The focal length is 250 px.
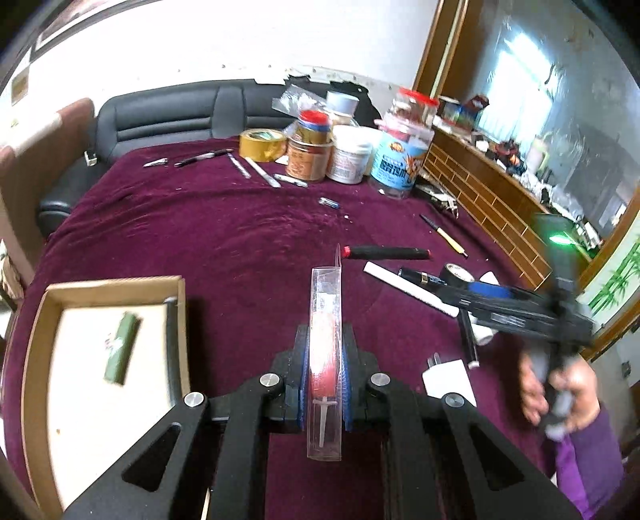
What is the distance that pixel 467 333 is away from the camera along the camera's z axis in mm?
275

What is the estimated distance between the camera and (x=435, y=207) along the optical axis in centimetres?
49.0

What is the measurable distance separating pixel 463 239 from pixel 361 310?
1.043ft

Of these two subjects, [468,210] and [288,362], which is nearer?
[288,362]

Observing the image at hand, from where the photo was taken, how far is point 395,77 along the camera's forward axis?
135.4 centimetres

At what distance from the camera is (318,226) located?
0.375m

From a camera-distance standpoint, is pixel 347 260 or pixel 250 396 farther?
pixel 347 260

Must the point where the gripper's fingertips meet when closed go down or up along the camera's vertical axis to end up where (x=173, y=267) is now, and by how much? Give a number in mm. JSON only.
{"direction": "up", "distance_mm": 39}

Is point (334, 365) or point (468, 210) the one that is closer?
point (334, 365)

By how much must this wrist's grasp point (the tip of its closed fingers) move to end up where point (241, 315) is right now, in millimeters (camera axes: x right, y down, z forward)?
(-84, 13, 118)

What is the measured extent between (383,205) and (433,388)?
1.160 ft

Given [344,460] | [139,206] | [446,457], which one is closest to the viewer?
[446,457]

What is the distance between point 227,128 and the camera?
112.9 cm

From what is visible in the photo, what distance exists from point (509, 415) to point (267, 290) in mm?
355

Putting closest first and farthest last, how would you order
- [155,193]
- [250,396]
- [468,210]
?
[250,396]
[155,193]
[468,210]

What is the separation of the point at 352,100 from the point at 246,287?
47.1cm

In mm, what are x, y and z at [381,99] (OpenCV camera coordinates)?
(457, -1289, 1477)

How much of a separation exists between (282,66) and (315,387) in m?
1.743

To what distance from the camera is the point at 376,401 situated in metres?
0.074

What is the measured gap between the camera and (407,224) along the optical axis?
436 millimetres

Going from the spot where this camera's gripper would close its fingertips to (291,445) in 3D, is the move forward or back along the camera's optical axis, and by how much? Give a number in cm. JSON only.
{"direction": "forward", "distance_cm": 4.0}

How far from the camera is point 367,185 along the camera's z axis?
51.0 centimetres

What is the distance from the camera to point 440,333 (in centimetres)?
28.2

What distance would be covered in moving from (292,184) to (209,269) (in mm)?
249

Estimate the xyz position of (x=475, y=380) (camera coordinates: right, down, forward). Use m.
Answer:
(0.193, 0.137, 0.240)

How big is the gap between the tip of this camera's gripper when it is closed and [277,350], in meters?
0.118

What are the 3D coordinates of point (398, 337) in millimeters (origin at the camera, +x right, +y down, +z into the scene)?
(89, 77, 268)
